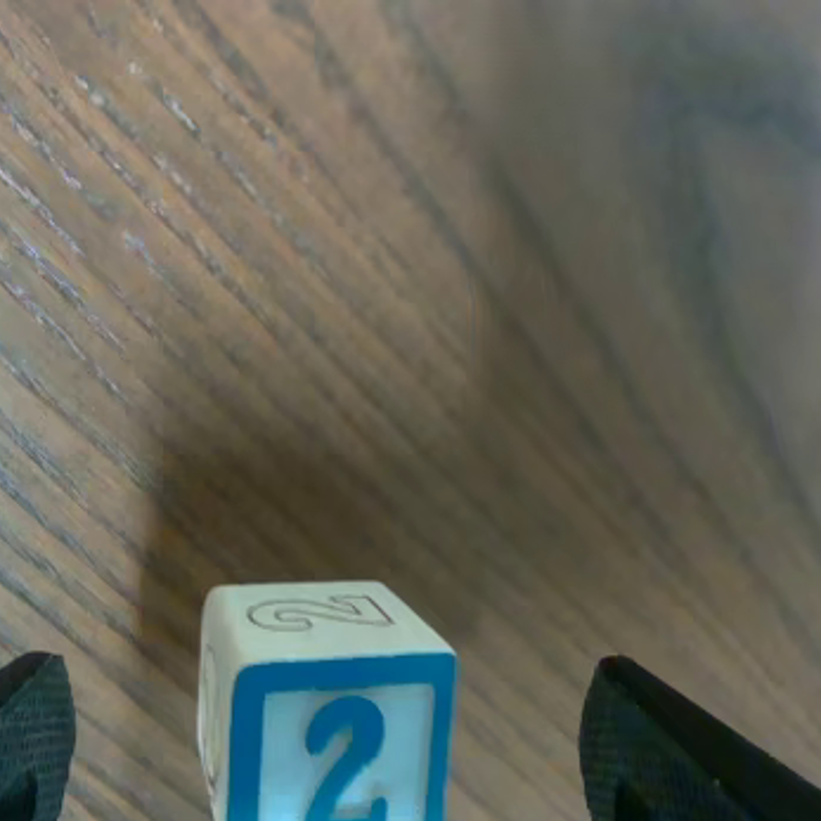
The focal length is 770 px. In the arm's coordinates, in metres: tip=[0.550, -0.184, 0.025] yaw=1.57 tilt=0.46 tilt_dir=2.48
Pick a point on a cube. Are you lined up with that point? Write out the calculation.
Cube: at (327, 670)
Where the gripper would land: (312, 698)
Offset right in the image: about 0.002 m
Offset up in the image: about 0.004 m
Image right, in the arm's axes = (cos(yaw), sin(yaw)) = (cos(1.57), sin(1.57)) = (0.001, 1.000)
Image up, in the arm's axes = (-sin(yaw), cos(yaw)) = (-1.000, 0.001)
Move = offset right * image right + offset up * image up = 0.002 * (0.001, 1.000) + 0.004 * (-1.000, 0.001) = (-0.004, 0.002) m
New position = tip + move = (0.550, -0.184) + (-0.004, 0.002) = (0.546, -0.182) m
Length of the move = sqrt((-0.004)^2 + 0.002^2) = 0.004 m
Lined up (within 0.02 m)? 0.004 < 0.02, so yes
